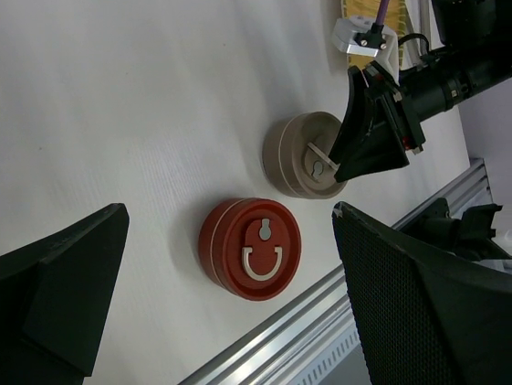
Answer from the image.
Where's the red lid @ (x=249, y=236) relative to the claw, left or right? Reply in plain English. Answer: To bring the tool in line with the red lid @ (x=249, y=236), nudge it right.
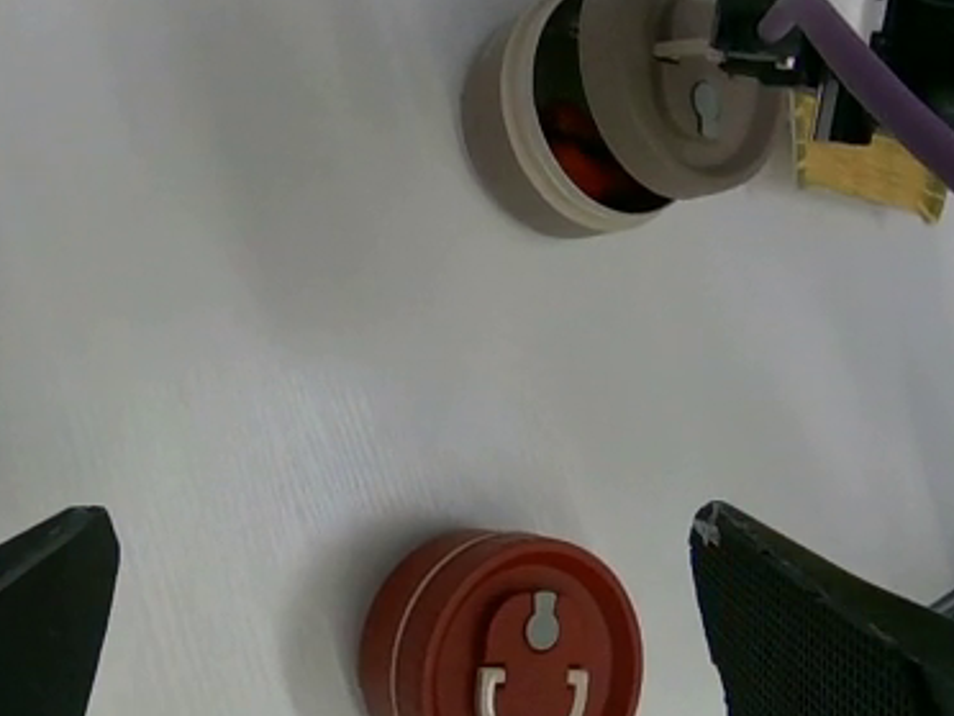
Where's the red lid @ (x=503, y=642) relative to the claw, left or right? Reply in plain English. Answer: To bring the tool in line with the red lid @ (x=503, y=642), nudge it right.
